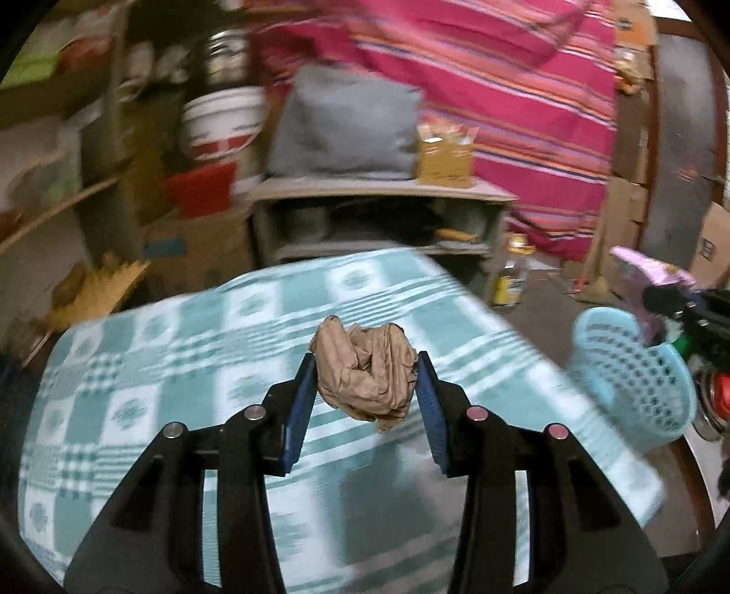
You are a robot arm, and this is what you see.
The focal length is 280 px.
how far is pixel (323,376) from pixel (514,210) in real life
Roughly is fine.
1328 mm
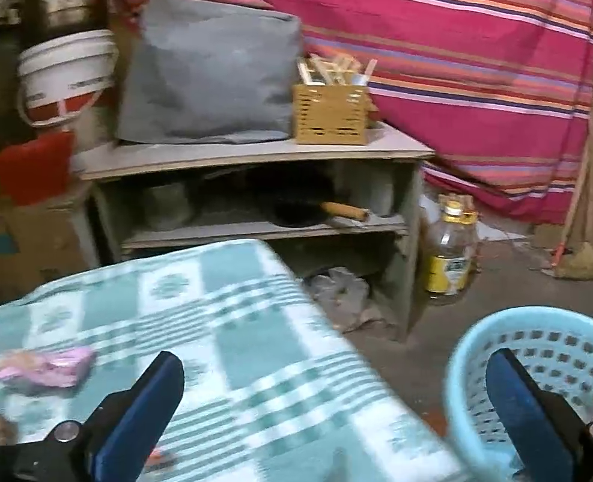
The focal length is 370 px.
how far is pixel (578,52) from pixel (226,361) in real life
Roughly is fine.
1594 mm
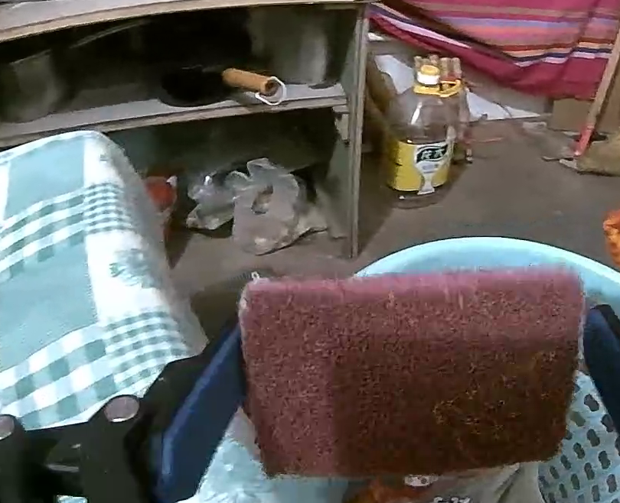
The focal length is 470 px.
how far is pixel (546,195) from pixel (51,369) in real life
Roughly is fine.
1237 mm
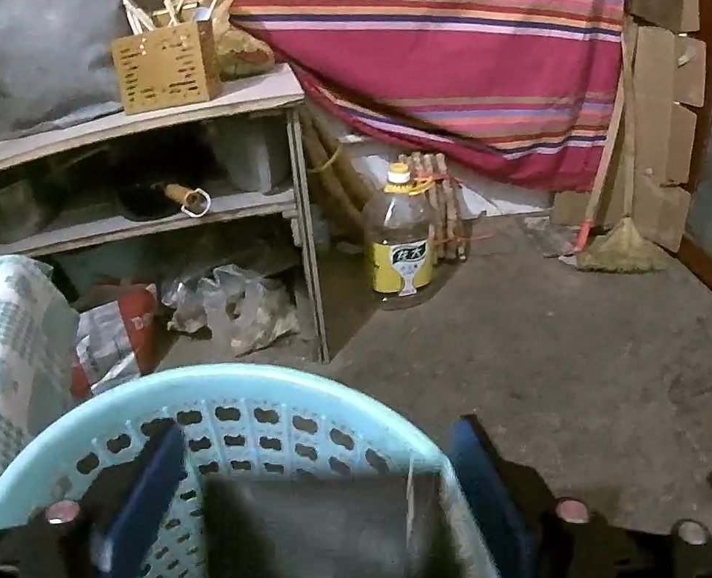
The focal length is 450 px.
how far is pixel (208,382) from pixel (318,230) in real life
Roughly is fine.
942 mm
